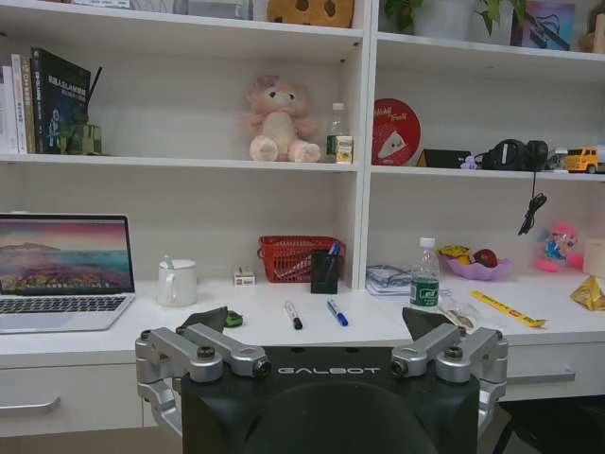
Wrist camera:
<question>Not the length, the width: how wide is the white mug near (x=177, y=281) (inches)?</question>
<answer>3.4</answer>
